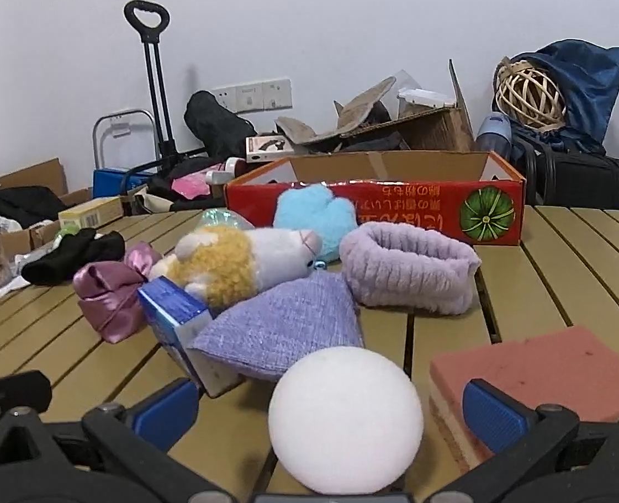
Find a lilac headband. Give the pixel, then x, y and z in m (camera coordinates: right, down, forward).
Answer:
[409,274], at (0.068, 0.015, 0.274)

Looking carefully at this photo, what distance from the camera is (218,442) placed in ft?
0.621

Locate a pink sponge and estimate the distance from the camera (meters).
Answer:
(548, 379), 0.157 meters

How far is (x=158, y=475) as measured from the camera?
0.061 metres

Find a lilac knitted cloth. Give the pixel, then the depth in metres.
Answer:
(277, 329), 0.198 metres

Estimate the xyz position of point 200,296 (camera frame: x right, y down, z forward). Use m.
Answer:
(-0.071, 0.028, 0.260)

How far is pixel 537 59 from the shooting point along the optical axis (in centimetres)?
82.6

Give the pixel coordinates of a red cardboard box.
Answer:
(382,213)

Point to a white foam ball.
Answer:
(346,420)

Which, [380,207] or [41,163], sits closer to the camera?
[380,207]

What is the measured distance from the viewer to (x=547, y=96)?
0.820m

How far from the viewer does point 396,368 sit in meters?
0.153

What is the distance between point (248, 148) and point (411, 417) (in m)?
0.789

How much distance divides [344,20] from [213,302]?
1.066 metres

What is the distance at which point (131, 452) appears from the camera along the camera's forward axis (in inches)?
2.67

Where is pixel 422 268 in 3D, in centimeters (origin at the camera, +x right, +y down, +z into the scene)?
(7.7, 1.1, 27.1)

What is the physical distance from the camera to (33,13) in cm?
122.4

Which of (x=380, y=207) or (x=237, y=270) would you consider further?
(x=380, y=207)

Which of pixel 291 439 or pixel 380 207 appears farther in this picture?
pixel 380 207

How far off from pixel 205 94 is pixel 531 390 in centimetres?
121.7

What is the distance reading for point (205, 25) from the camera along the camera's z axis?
44.88 inches

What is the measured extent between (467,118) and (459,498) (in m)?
0.858
